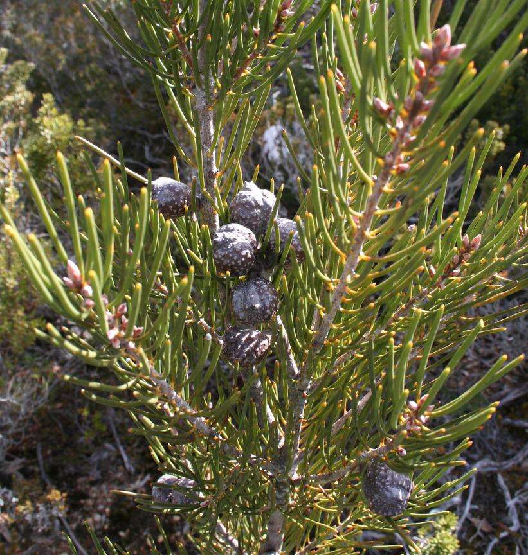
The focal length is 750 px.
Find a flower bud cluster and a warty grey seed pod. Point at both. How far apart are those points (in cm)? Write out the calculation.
Flower bud cluster: pixel (416, 97), depth ≈ 25.4 cm
Warty grey seed pod: pixel (386, 489), depth ≈ 33.6 cm
Offset across the image ≈ 15.6 cm
Depth offset = 33.6 − 25.4 = 8.2 cm
Distance = √(offset across the image² + depth offset²) = √(15.6² + 8.2²) = 17.6 cm
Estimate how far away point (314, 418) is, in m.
0.390
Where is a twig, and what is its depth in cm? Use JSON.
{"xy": [357, 461], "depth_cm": 34.5}
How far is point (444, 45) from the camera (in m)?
0.246
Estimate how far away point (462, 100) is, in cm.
24.8
